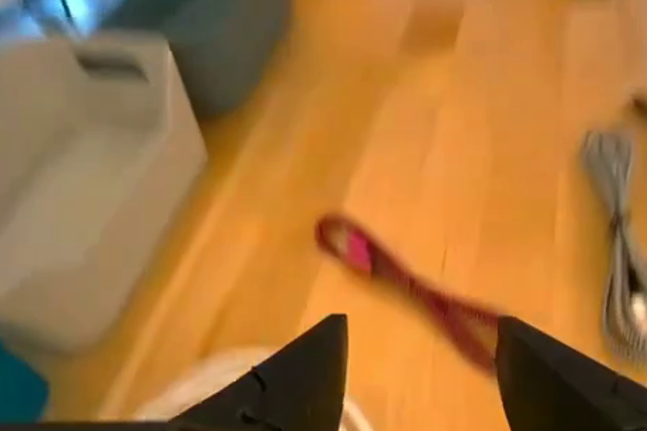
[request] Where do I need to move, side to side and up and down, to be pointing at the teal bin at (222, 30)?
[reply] It needs 5 inches left and 4 inches up.
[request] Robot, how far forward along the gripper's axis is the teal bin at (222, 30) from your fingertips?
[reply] About 10 inches, forward only.
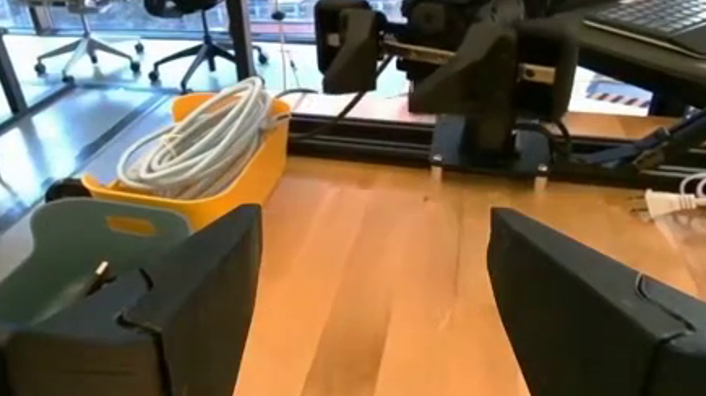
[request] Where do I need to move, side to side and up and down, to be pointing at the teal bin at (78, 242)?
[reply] It needs 8 inches left and 7 inches down.
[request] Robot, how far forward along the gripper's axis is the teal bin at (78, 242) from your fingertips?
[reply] About 11 inches, forward only.
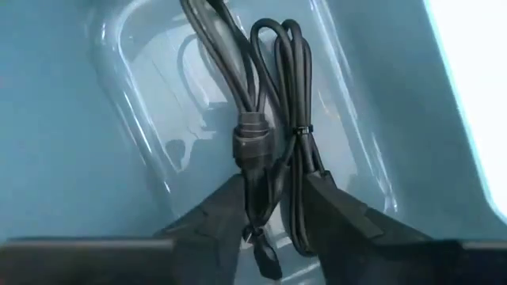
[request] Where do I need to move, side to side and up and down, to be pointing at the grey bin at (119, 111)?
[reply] It needs 3 inches left and 1 inch up.
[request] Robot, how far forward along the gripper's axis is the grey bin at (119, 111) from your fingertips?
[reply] About 1 inch, forward only.
